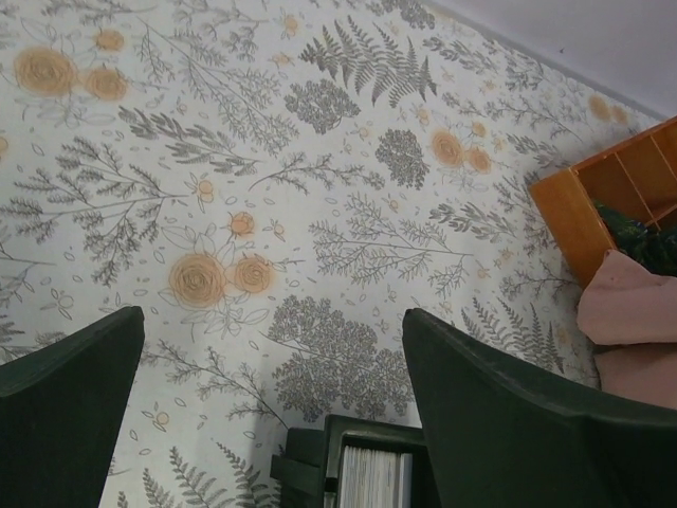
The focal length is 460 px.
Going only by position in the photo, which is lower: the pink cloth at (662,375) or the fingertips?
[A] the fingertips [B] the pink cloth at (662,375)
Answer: [B] the pink cloth at (662,375)
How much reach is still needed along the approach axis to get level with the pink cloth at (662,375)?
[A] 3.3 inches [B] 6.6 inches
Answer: [A] 3.3 inches
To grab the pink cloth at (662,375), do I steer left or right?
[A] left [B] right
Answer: [B] right
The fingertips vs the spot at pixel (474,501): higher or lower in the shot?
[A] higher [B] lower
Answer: [A] higher
